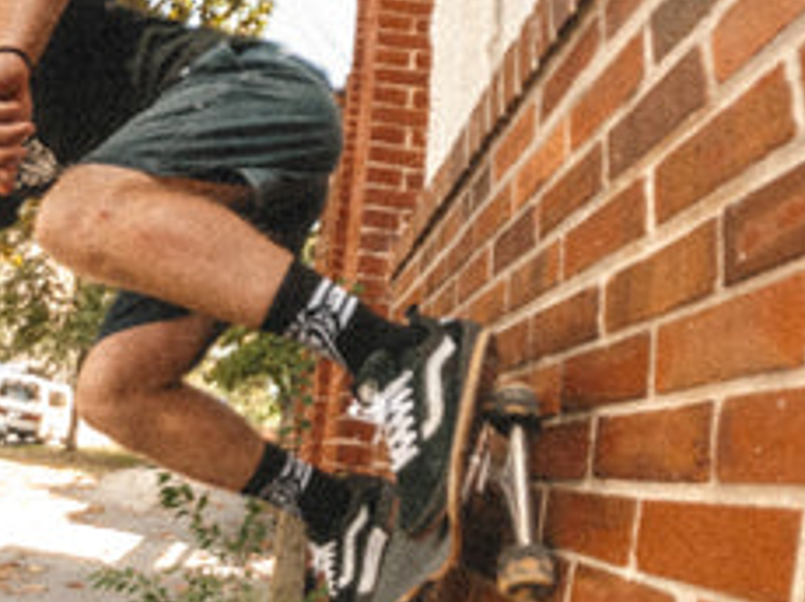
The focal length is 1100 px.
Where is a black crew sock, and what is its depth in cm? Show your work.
Pixel: (330, 320)
Edge pixels: (274, 295), (400, 348)
Size in the image = √((400 − 274)² + (348 − 295)²) = 137 px
True size ≈ 21.4 cm
Distance = focal length × true size / size in the image = 1100 × 21.4 / 137 = 171.8 cm
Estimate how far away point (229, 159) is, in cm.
181.6
